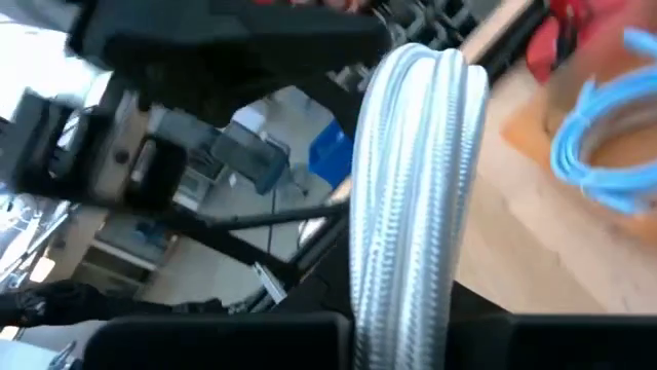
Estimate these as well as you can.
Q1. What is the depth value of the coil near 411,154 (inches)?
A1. about 2.7 inches

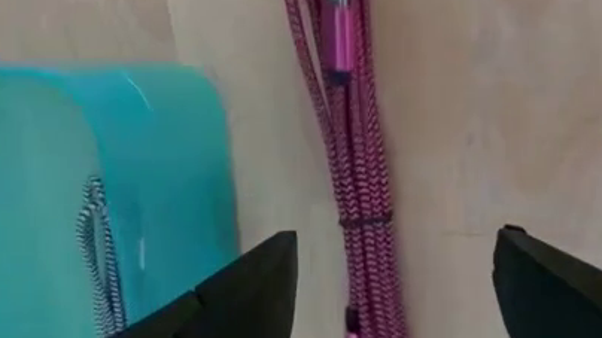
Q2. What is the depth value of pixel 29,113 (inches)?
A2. about 8.6 inches

